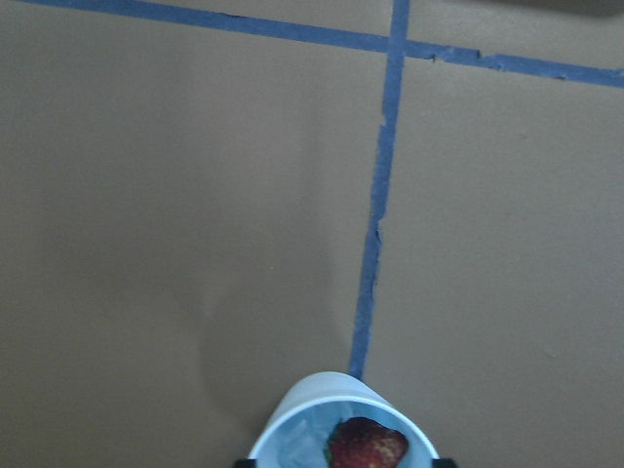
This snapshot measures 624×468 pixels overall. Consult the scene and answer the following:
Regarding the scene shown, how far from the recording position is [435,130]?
26.2 cm

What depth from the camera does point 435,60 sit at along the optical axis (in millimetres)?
264

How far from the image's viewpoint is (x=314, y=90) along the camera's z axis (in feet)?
0.856

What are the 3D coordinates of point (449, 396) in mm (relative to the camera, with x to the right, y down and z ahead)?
(77, 90, 255)

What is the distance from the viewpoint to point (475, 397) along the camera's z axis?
0.837 ft

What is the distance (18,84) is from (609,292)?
35.8cm

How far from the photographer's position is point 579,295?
10.23 inches

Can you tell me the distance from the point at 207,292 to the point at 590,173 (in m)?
0.231

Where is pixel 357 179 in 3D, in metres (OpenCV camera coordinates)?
(0.026, -0.032, 0.259)

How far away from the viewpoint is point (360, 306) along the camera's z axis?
256mm

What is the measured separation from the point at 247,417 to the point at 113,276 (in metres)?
0.108

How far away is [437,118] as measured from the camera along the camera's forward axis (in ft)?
0.861

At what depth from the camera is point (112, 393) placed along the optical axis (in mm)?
249

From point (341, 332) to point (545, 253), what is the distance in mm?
126

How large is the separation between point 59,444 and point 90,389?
3.4 cm

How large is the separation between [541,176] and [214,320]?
0.670 ft

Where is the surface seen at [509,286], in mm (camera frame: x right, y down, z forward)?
(112, 28, 259)

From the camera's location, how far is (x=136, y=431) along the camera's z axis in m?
0.248
